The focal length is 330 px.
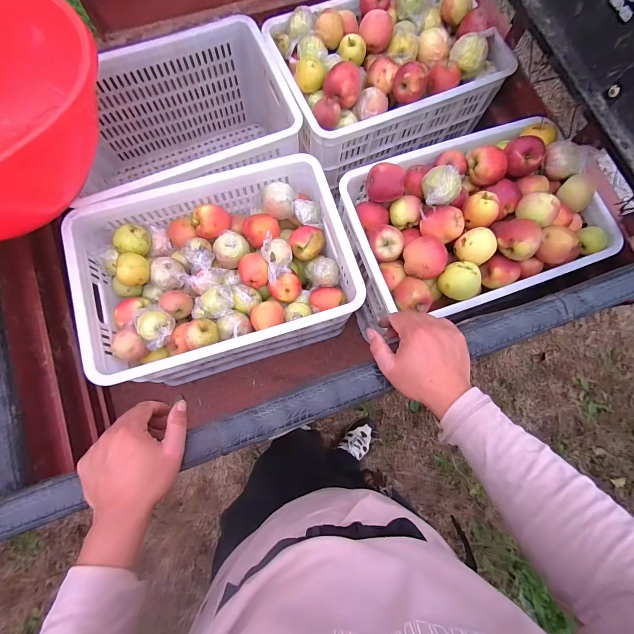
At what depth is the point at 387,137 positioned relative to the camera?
0.808 m

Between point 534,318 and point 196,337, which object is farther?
point 196,337

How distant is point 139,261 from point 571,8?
925mm

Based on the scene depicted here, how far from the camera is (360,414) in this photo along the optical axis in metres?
1.349

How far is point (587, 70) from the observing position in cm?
59.2

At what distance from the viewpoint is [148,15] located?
0.731 m

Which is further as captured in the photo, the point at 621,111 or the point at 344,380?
the point at 621,111

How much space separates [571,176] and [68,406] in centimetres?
117.9

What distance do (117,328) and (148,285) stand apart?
0.371ft

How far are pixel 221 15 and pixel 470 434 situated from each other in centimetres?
100.4

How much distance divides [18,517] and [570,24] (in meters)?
1.141

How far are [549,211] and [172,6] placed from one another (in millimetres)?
911

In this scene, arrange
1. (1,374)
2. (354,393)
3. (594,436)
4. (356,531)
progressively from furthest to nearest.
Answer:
(594,436) → (1,374) → (354,393) → (356,531)

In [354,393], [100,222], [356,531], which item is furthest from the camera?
[100,222]

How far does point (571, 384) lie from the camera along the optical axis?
1.362m

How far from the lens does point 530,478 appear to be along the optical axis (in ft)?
1.068

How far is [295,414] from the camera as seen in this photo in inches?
16.81

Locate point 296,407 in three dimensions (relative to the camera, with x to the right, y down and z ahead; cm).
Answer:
(-2.7, 11.8, 42.8)

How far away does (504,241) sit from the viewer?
0.624 m

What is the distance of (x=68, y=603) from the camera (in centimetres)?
30.3

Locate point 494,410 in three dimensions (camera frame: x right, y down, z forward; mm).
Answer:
(204, 107, 377)

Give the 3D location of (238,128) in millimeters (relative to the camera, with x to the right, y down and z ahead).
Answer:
(-239, -579, 1006)

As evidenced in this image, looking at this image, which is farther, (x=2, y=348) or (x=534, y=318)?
(x=2, y=348)
